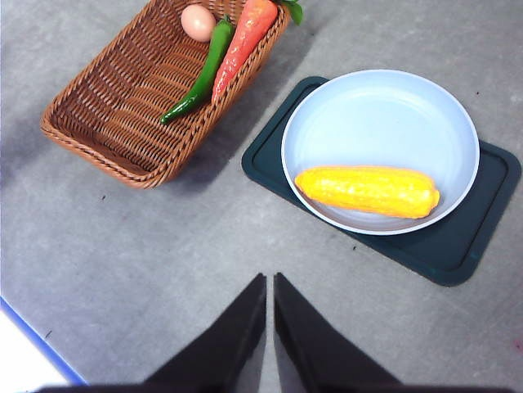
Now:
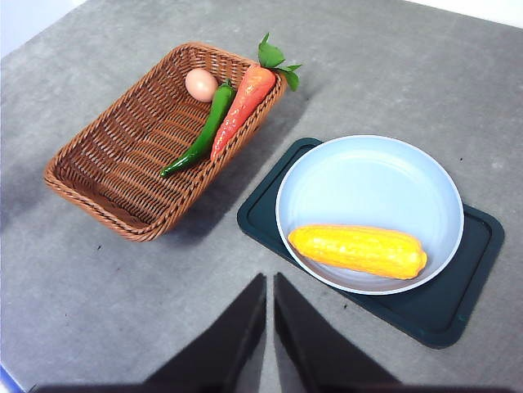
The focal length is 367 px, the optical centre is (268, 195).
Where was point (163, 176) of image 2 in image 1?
[164, 122]
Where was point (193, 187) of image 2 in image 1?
[194, 132]
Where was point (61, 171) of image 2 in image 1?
[58, 120]
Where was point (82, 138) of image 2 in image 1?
[77, 85]
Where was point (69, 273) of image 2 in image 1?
[75, 224]
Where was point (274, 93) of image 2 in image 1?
[276, 27]
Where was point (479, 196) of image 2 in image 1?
[496, 131]
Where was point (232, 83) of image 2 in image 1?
[231, 19]
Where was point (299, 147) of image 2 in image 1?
[305, 87]
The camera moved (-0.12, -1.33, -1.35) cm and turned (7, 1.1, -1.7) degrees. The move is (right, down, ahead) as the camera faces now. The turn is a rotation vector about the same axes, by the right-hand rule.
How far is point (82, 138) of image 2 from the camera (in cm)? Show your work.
Same point in image 1: (77, 85)
Lens distortion: small
Without the rotation = (77, 85) rotated by (-7, -1.1, 1.7) degrees = (76, 126)
Parallax in y = 126 − 138 = -12 px
Pixels from centre = 126 − 195 = -69 px
Depth = (focal length × move down − pixels from centre × move ahead) ÷ parallax = (367 × (-1.33) − (-69) × (-1.35)) ÷ (-12) = (-488.11 − 93.15) ÷ (-12) = -581.26 ÷ (-12) = 48.4 cm
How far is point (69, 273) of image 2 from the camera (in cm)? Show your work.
Same point in image 1: (75, 224)
Lens distortion: small
Without the rotation = (75, 224) rotated by (-7, -1.1, 1.7) degrees = (61, 264)
Parallax in y = 264 − 273 = -9 px, too small to triangulate
Depth ≈ 44.3 cm
